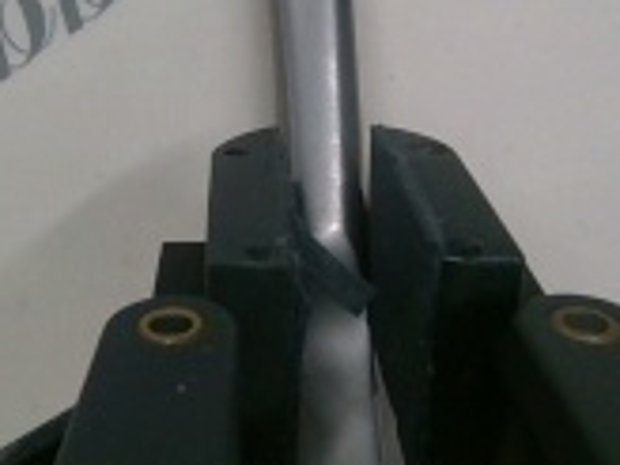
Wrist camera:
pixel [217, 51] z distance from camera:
125 millimetres.
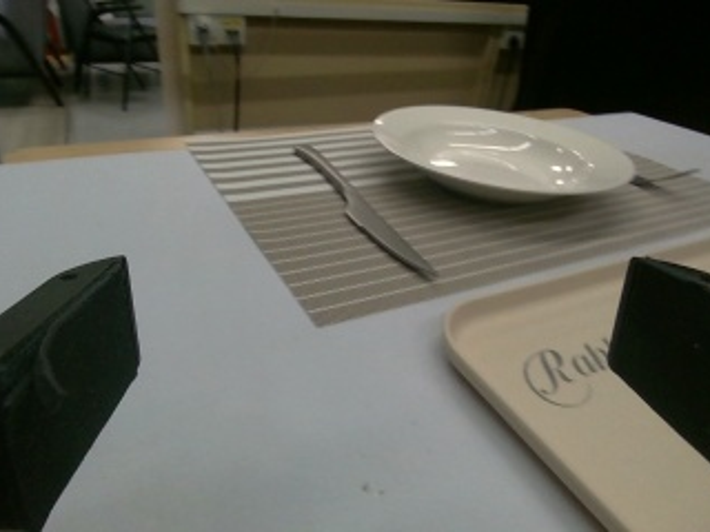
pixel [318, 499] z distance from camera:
164 millimetres.
